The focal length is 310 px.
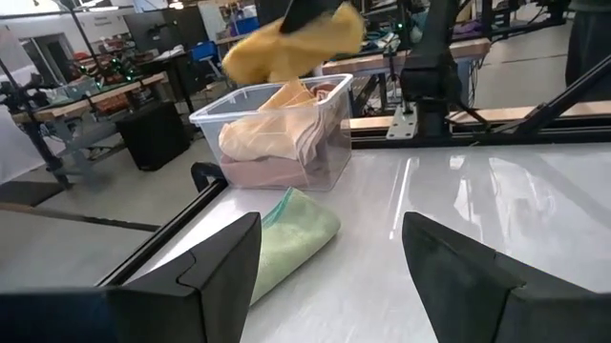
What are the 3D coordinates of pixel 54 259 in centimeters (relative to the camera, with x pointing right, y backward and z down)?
(-192.0, -232.3, 64.8)

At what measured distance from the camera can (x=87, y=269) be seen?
2113 millimetres

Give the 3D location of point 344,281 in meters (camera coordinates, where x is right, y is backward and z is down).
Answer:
(0.040, -0.342, 0.119)

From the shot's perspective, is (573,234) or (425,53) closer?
(573,234)

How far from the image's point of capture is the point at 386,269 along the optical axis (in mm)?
345

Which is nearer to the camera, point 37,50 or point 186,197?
point 186,197

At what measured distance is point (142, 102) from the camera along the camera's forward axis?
3790mm

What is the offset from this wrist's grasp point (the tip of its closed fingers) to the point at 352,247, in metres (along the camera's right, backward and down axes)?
(0.046, -0.278, 0.072)

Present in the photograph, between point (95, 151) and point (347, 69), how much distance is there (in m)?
3.724

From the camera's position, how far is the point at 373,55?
1.612 metres

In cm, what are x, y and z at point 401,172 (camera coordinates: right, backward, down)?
(15.7, -52.0, -0.3)

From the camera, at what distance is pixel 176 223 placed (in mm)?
509

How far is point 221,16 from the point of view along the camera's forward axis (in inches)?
194.29

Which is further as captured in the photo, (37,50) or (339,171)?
(37,50)

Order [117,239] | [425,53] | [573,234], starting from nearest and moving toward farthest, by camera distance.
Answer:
[573,234] < [425,53] < [117,239]

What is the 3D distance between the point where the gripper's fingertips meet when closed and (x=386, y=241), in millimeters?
294

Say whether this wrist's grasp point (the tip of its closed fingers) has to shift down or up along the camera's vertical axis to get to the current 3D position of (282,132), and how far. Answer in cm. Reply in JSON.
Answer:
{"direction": "up", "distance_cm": 8.4}

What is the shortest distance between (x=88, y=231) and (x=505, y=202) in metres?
3.102

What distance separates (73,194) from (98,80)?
133.6 cm

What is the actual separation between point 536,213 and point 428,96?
0.809 feet

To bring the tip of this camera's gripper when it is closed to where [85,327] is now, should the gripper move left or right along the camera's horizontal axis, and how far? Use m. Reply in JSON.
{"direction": "left", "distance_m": 0.036}

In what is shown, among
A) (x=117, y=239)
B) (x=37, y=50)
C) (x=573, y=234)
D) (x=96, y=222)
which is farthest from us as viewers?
(x=37, y=50)

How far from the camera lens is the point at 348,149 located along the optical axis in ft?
1.917

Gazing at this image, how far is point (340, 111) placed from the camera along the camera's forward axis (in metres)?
0.518

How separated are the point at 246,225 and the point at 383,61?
1.621m

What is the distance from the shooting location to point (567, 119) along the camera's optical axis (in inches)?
20.88

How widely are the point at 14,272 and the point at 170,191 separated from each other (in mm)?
1241
